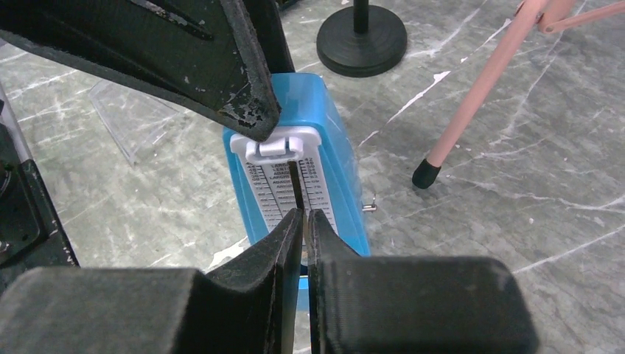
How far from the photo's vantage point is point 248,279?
7.0 cm

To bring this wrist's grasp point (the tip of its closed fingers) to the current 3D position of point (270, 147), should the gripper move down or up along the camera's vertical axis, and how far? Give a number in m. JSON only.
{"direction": "up", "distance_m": 0.029}

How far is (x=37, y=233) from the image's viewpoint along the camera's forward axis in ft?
1.06

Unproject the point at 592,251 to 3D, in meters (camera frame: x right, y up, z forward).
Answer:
(0.229, -0.063, 0.264)

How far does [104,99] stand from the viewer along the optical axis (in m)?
0.41

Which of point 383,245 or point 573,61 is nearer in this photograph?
point 383,245

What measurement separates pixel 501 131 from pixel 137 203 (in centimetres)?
38.4

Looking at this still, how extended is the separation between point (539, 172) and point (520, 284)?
0.11 meters

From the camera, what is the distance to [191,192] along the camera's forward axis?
33.3 centimetres

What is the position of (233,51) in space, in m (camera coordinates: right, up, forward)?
(-0.025, 0.036, 0.092)

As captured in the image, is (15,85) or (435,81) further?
(15,85)

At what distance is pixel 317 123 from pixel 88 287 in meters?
0.09

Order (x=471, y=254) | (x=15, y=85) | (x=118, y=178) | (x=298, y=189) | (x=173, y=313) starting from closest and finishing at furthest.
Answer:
(x=173, y=313), (x=298, y=189), (x=471, y=254), (x=118, y=178), (x=15, y=85)

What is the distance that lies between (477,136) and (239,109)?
289 millimetres

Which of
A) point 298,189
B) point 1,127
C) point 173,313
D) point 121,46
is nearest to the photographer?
point 173,313

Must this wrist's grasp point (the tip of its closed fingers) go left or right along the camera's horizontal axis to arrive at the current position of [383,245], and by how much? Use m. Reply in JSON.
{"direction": "right", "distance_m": 0.064}

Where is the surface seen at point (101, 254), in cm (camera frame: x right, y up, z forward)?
(-21.6, -7.8, 31.5)

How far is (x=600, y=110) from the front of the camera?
12.55 inches

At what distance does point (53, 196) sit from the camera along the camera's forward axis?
13.88 inches

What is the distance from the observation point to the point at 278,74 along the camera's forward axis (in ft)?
0.40

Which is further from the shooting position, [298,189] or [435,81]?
[435,81]

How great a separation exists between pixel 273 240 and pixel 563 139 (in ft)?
1.09

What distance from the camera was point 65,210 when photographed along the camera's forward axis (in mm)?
343

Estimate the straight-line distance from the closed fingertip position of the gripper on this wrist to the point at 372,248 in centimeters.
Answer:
15.4

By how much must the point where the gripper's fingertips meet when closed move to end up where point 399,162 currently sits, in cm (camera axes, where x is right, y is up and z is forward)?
(8.7, 3.2, 17.1)

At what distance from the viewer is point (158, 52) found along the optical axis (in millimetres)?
92

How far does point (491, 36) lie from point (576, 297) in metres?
0.29
